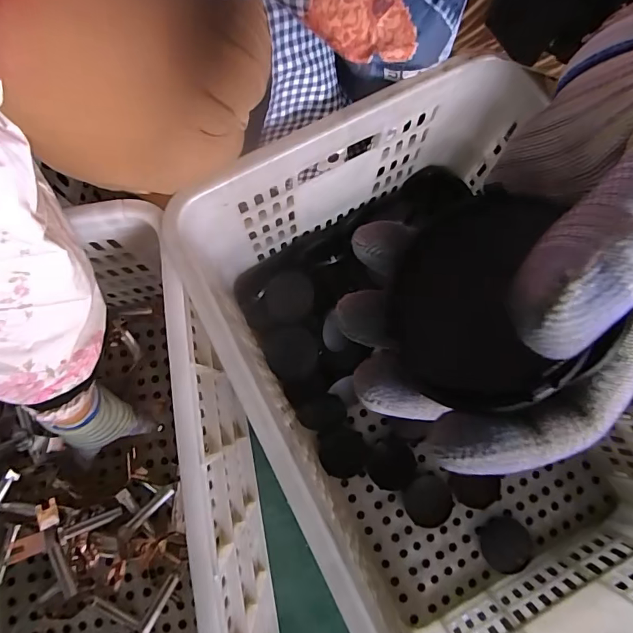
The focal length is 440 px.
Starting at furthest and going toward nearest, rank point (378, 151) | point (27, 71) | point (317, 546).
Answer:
1. point (378, 151)
2. point (317, 546)
3. point (27, 71)

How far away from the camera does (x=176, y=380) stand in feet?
1.115

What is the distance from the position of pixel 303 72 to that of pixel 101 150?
0.192 meters

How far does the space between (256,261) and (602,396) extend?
18.53 inches

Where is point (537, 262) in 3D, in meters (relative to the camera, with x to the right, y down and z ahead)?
(0.048, -0.012, 0.097)

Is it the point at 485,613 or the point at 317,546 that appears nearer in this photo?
the point at 317,546

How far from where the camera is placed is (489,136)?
466 mm

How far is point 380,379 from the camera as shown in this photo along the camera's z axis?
0.475 ft

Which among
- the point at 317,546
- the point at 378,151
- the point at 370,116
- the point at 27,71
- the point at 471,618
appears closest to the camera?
the point at 27,71

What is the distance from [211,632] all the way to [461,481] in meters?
0.374

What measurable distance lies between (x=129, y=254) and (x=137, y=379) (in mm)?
218

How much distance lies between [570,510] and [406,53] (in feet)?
1.878

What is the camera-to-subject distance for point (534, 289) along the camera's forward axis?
0.094 meters

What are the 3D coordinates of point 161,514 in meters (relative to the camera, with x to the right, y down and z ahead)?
(-0.198, 0.249, 0.571)

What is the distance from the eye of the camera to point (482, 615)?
52.7 cm

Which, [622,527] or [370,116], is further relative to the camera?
[622,527]

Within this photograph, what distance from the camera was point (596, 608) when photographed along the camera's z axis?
452 millimetres

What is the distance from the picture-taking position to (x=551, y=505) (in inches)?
22.87

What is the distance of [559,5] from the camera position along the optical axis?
0.545 feet

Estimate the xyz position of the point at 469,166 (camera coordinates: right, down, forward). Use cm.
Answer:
(18.3, -18.1, 52.3)

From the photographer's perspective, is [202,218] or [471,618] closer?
[202,218]

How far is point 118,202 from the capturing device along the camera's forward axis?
14.06 inches

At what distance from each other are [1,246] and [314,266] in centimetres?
35.6
